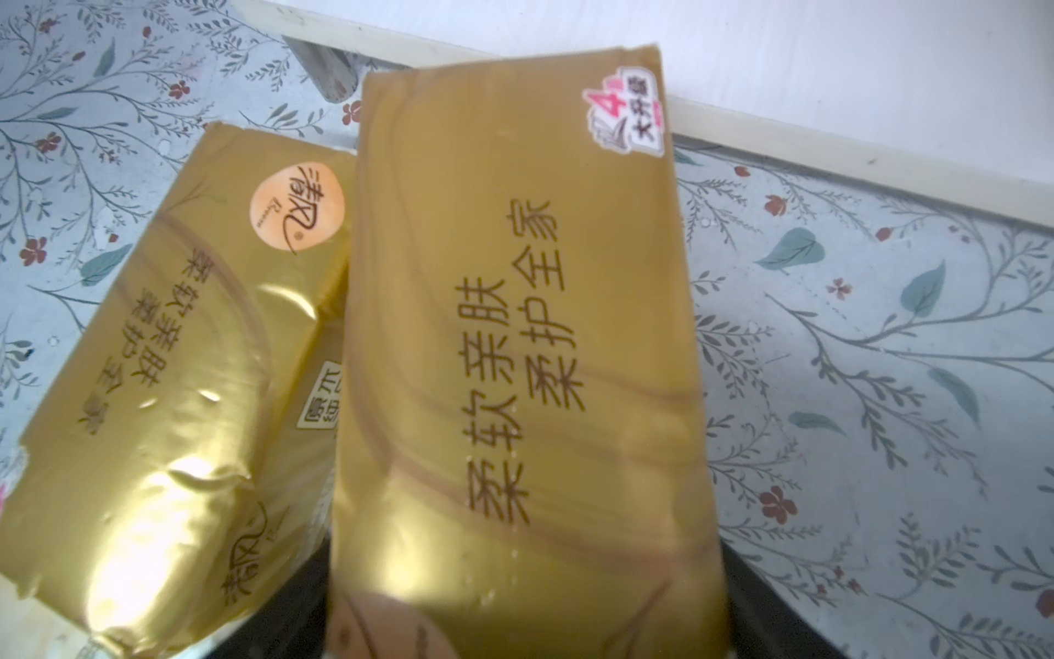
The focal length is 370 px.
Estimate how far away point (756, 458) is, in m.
0.167
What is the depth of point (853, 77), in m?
0.136
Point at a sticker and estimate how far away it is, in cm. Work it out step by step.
Pixel: (627, 124)
Opposite edges: (587, 120), (662, 108)
Size in pixels = √((662 − 587)² + (120 − 108)²) = 76 px
Physical size ≈ 1.8 cm
Depth = focal length × physical size ÷ size in pixels = 370 × 1.8 ÷ 76 = 8.8 cm
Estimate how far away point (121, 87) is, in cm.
25.7
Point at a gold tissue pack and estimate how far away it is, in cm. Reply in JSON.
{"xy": [166, 509], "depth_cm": 10.6}
